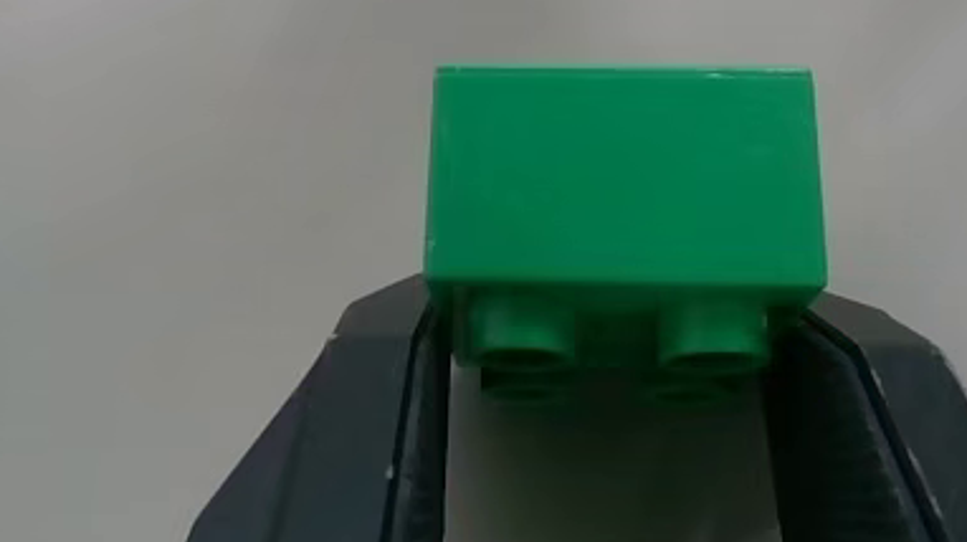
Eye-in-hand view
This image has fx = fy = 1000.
Quick one: is the green block at (631, 178) under 2 cm wide? Answer in JSON.
Answer:
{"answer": false}
